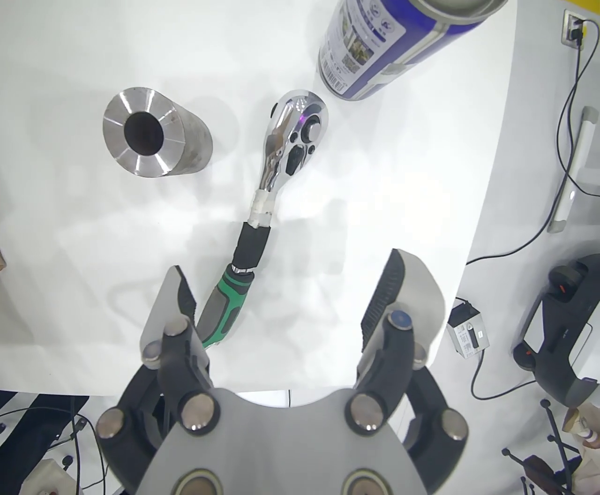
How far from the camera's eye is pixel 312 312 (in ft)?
0.68

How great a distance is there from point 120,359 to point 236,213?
0.613ft

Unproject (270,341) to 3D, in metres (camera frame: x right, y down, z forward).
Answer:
(-0.022, 0.084, 0.215)

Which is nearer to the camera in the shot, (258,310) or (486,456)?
(258,310)

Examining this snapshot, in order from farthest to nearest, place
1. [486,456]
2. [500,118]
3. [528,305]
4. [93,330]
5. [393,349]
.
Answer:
1. [486,456]
2. [528,305]
3. [93,330]
4. [500,118]
5. [393,349]

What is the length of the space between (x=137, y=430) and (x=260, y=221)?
116 mm

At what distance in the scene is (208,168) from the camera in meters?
0.15

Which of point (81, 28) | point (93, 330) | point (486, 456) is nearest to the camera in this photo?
point (81, 28)

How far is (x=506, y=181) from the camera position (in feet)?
2.65

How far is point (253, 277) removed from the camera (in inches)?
6.69

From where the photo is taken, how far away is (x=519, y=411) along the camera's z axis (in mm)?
1317

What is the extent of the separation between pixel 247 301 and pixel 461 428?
0.16 m

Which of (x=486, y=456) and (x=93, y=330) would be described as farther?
(x=486, y=456)

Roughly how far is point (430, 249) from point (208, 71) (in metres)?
0.21

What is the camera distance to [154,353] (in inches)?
2.95

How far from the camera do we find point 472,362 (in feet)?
3.75

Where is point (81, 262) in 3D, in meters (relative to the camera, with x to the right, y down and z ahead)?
(-0.170, 0.007, 0.176)

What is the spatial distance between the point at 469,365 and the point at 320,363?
137.3 cm

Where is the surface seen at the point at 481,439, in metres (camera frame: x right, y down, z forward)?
(1.191, 1.175, 1.341)

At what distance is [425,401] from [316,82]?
173mm

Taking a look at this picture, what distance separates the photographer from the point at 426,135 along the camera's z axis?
15.6 centimetres

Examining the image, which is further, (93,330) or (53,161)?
(93,330)

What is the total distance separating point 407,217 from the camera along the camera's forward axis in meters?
0.18
